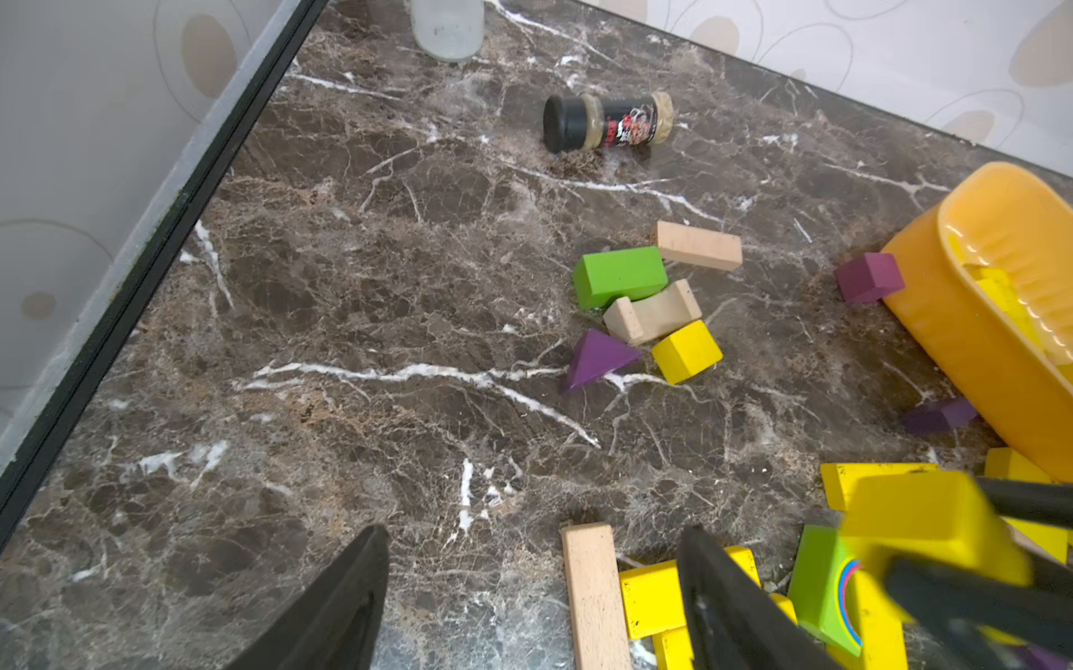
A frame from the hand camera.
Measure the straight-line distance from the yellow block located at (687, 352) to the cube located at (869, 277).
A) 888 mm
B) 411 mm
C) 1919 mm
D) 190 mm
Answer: D) 190 mm
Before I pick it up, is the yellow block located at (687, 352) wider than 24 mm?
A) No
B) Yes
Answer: B) Yes
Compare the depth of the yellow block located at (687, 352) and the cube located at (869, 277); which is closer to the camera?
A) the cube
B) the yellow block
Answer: B) the yellow block
